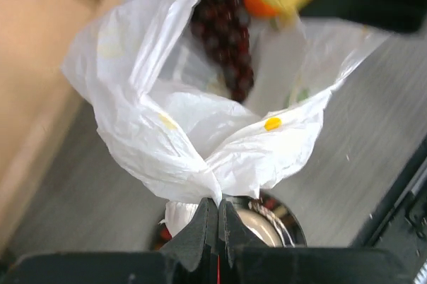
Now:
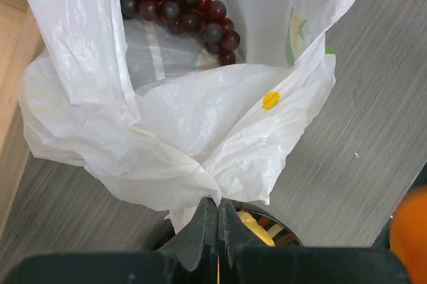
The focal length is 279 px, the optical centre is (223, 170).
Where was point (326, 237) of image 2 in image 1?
[319, 224]
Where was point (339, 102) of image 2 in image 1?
[337, 112]
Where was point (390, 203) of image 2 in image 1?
[371, 202]
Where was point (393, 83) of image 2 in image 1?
[378, 103]
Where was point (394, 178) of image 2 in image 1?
[376, 181]
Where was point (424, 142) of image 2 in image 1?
[400, 154]
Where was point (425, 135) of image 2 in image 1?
[401, 148]
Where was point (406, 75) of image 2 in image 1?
[389, 98]
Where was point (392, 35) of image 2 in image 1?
[379, 66]
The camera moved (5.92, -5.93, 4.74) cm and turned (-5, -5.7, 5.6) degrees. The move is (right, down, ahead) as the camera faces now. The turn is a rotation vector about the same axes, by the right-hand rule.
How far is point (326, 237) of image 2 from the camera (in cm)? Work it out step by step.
Match in image 1: (319, 224)
Lens distortion: small
Without the rotation = (319, 224) rotated by (5, 5.7, -5.6) degrees = (354, 190)
Disparity in y = 190 - 237 = -47 px
Pixels from centre = 190 - 170 = 20 px
Depth = (focal length × move down - pixels from centre × move ahead) / disparity = (279 × (-5.93) - 20 × 4.74) / (-47) = (-1654.47 - 94.8) / (-47) = -1749.27 / (-47) = 37.2 cm
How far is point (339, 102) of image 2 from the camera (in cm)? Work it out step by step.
Match in image 1: (337, 112)
Lens distortion: small
Without the rotation = (337, 112) rotated by (5, 5.7, -5.6) degrees = (366, 69)
Disparity in y = 69 - 102 = -33 px
Pixels from centre = 69 - 170 = -101 px
Depth = (focal length × move down - pixels from centre × move ahead) / disparity = (279 × (-5.93) - (-101) × 4.74) / (-33) = (-1654.47 - (-478.74)) / (-33) = -1175.73 / (-33) = 35.6 cm
